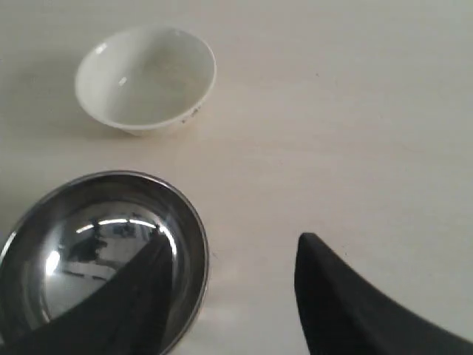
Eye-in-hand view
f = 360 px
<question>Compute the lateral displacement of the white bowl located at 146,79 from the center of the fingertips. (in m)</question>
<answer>0.094 left</answer>
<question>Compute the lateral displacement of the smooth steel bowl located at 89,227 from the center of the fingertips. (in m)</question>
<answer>0.103 left</answer>
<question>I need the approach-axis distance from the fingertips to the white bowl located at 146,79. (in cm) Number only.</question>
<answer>30.8</answer>
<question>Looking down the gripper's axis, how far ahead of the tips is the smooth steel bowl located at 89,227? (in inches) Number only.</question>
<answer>5.2</answer>
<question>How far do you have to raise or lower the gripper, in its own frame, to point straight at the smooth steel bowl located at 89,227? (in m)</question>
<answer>0.064 down</answer>
